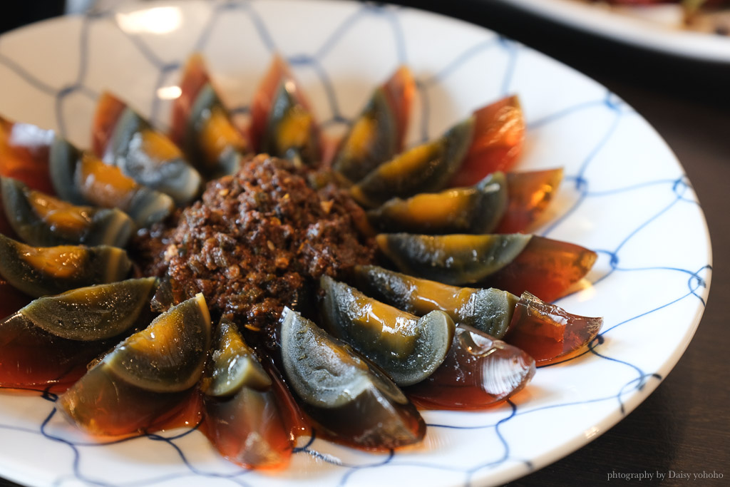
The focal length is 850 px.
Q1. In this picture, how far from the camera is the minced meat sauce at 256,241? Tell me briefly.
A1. Looks like 21.2 cm.

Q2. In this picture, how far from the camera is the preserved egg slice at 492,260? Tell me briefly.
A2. Looks like 21.3 cm.

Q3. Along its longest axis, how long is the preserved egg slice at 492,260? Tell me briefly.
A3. My estimate is 5.2 cm.

